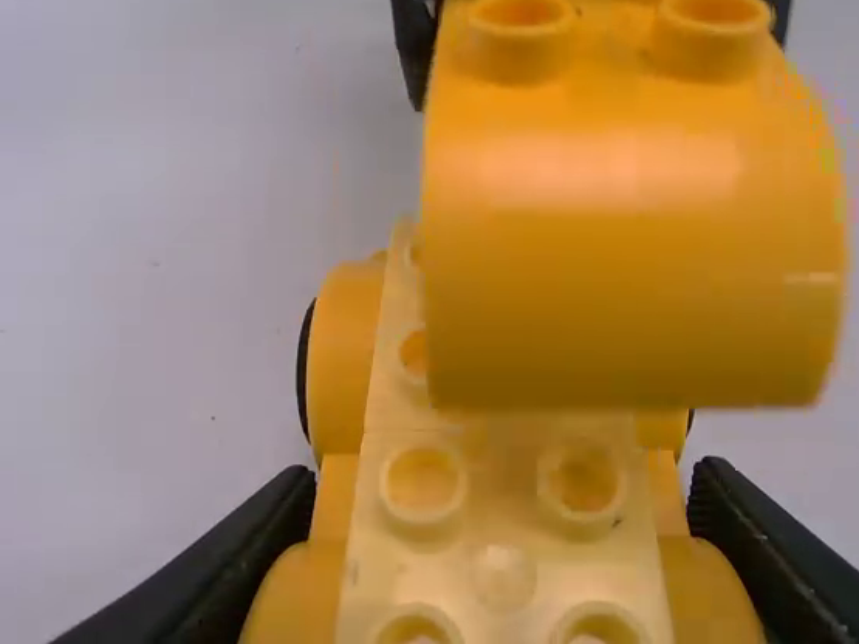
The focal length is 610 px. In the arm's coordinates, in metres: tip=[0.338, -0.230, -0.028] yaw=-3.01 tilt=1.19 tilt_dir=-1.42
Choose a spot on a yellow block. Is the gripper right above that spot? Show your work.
Yellow block: pixel (627, 243)
Spot straight below the gripper: (504, 497)
Gap right in the picture ≈ 0.012 m
Gap up in the picture ≈ -0.006 m, after correcting for the viewing angle (in raw pixels, the point is above the landing spot)
Picture right, in the arm's axes = (cos(yaw), sin(yaw)) = (cos(-3.01), sin(-3.01)) = (-0.991, -0.131)
Picture up, in the arm's axes = (-sin(yaw), cos(yaw)) = (0.131, -0.991)
Move = gap right × picture right + gap up × picture up = 0.012 × (-0.991, -0.131) + (-0.006) × (0.131, -0.991) = (-0.013, 0.004) m
Goal = tip + move = (0.338, -0.230) + (-0.013, 0.004) = (0.325, -0.226) m
Length of the move = √((-0.013)² + 0.004²) = 0.014 m
Lined up (within 0.02 m)? 0.014 < 0.02, so yes
